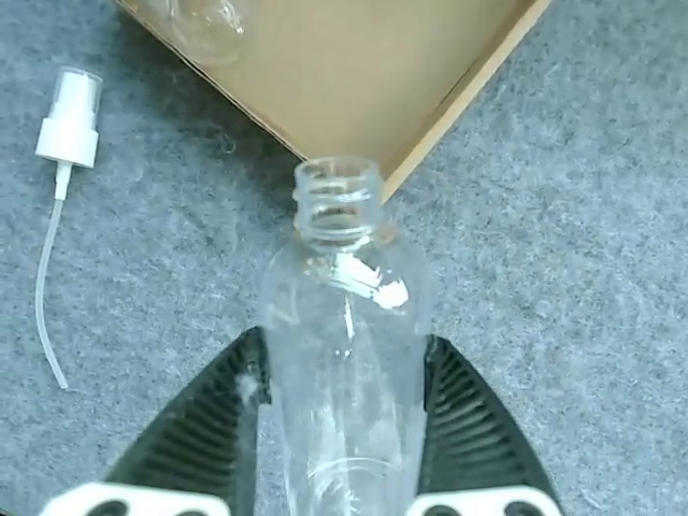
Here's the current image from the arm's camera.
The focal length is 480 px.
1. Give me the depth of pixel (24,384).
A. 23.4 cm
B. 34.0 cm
A.
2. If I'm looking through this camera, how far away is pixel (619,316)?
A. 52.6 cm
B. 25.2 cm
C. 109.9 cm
B.
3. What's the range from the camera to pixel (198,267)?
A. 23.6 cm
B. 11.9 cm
A.
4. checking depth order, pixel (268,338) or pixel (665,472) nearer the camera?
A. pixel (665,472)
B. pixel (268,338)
B.
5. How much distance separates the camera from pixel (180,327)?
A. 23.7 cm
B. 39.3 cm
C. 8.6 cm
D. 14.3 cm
A.
